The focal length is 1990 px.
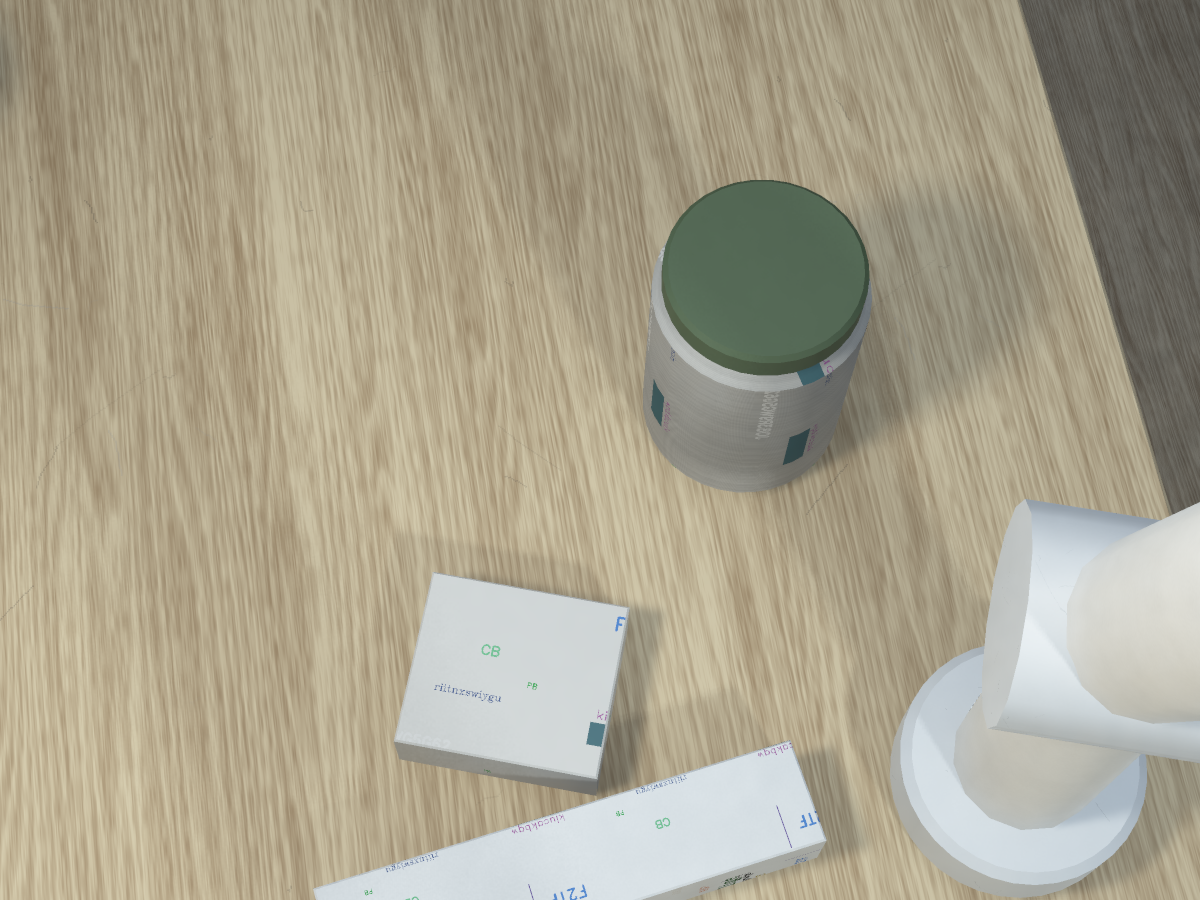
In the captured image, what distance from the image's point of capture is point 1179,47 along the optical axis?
204.4 cm

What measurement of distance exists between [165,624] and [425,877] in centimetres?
16.3

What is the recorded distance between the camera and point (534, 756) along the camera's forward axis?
780mm

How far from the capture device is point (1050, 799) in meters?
0.719

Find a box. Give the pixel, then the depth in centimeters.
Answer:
(512, 683), 79.2 centimeters

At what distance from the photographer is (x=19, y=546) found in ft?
2.765

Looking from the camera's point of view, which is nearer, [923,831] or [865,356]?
[923,831]

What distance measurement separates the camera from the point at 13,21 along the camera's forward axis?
37.22 inches

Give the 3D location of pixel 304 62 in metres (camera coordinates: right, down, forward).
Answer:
(-0.139, -0.183, 0.939)

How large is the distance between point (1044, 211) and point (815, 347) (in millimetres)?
223

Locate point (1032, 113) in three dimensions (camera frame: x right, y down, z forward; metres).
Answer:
(0.203, -0.158, 0.933)

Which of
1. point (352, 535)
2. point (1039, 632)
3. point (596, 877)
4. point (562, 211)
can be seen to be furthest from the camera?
point (562, 211)

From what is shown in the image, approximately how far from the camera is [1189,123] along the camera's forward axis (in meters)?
2.008

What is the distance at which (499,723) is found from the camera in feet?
2.576

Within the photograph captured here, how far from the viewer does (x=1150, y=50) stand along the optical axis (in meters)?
2.042

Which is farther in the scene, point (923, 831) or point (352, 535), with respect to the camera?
point (352, 535)

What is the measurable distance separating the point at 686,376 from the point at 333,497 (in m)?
0.176

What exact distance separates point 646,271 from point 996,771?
289 millimetres
